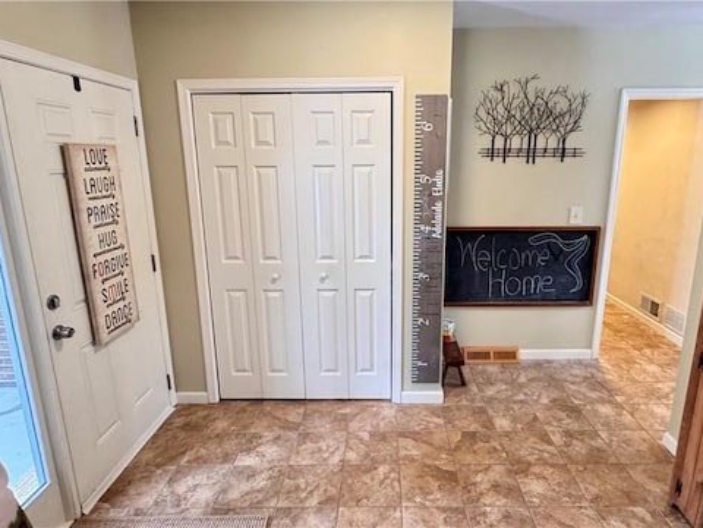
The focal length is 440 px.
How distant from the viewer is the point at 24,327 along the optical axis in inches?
74.0

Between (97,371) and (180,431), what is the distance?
30.4 inches

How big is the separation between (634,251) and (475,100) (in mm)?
2640

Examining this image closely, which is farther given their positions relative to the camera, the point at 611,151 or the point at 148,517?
the point at 611,151

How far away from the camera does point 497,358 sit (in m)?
3.63

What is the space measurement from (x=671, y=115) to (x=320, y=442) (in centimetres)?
412

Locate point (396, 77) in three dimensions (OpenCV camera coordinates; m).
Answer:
(0.27, -1.10, 2.57)

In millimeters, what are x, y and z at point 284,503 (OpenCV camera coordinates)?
(-323, 1179, 2185)

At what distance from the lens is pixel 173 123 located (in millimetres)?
2740

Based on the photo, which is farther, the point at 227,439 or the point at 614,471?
the point at 227,439

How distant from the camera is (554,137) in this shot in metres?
3.27

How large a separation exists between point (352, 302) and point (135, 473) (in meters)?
1.54

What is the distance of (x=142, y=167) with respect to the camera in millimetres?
2724

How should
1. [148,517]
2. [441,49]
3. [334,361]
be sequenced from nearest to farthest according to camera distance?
[148,517] → [441,49] → [334,361]

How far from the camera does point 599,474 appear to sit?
226cm

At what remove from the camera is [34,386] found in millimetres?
1932

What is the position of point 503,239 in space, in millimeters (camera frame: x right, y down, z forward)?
(1235, -197, 3484)

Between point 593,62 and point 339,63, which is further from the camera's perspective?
point 593,62

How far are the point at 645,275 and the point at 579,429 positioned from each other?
8.07 ft

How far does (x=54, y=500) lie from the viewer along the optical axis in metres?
2.06

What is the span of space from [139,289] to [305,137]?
134 cm

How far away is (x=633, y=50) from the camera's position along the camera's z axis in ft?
10.2

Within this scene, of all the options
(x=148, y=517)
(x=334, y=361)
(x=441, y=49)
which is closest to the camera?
(x=148, y=517)
